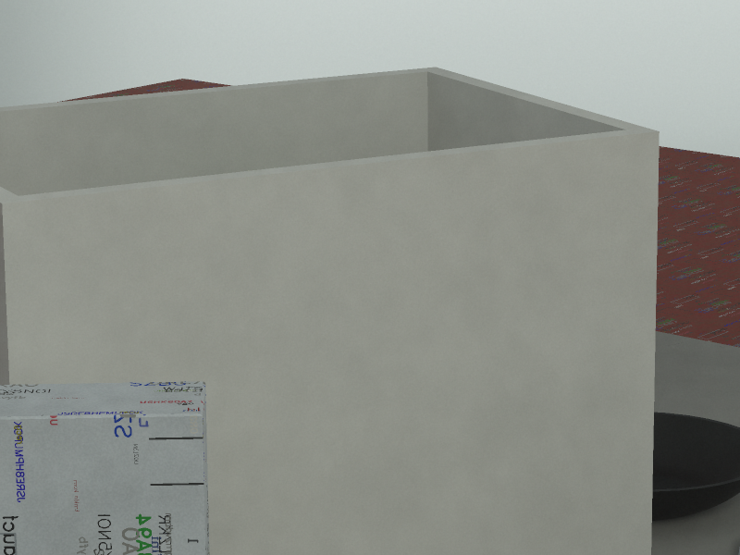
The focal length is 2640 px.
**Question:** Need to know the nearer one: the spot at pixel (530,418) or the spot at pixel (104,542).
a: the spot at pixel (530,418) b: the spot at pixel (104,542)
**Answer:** b

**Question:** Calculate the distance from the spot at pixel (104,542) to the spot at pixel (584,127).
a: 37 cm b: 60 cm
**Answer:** a

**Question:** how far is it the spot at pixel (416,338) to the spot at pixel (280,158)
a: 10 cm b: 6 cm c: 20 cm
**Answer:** c

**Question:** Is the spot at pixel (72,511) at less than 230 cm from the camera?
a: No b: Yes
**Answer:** b

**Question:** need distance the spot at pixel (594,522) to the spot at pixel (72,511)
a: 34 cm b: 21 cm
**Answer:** a

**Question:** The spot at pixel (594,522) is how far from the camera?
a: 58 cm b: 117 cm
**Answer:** b

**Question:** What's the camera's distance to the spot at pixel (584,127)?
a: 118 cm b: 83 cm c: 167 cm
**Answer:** a

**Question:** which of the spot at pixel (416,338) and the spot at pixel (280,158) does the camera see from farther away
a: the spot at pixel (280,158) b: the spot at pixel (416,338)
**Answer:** a

